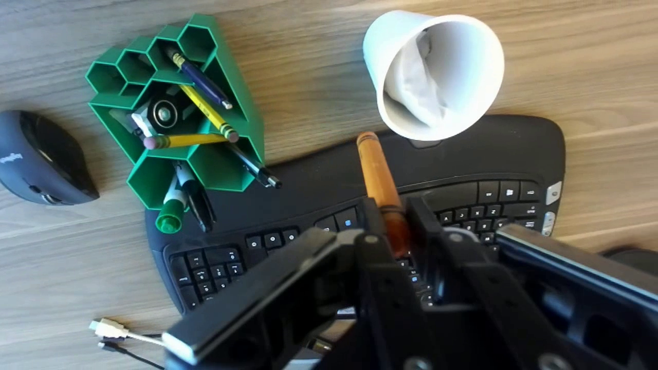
* **the white cup distance to camera:** 0.265 metres.
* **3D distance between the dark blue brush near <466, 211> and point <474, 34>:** Not found.
